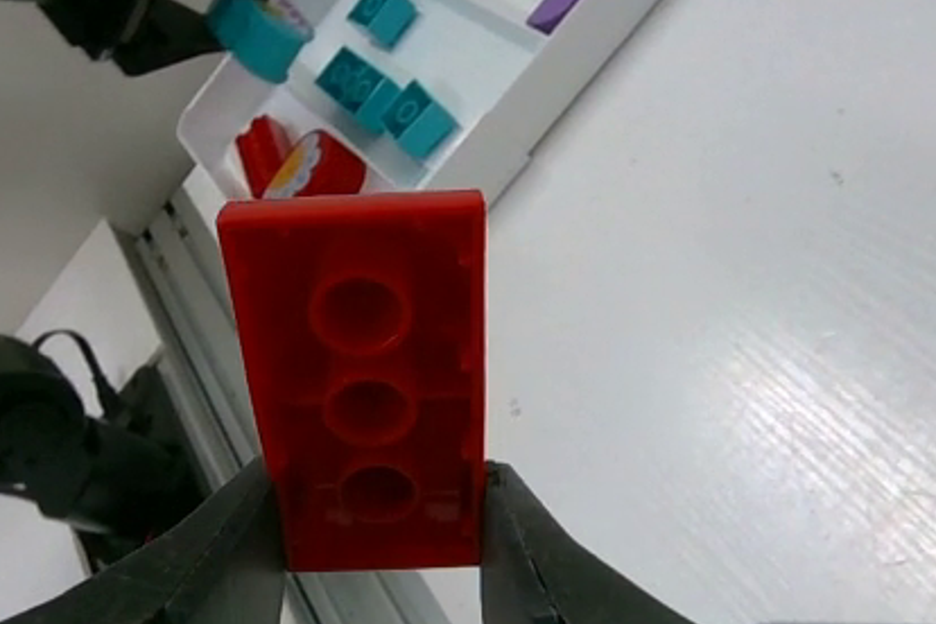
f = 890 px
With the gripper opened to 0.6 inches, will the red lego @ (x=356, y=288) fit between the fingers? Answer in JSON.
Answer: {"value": false}
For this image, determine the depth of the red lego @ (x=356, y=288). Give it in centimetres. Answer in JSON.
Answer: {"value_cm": 11.5}
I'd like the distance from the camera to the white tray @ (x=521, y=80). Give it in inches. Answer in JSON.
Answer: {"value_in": 16.6}
